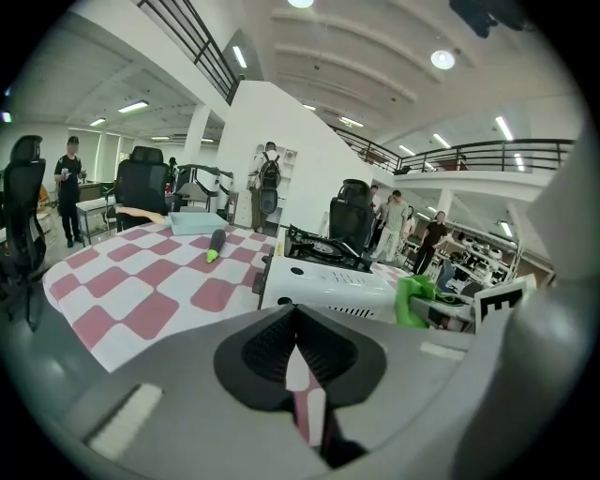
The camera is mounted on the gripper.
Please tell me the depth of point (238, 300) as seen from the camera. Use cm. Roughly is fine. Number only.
23

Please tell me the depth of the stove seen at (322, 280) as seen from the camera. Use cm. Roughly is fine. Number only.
22

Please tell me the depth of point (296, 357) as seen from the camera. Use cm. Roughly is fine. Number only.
16

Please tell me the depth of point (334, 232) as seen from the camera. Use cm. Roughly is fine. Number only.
118

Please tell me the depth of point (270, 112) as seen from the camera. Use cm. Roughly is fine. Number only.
261

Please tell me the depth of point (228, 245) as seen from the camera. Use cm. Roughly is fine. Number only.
42

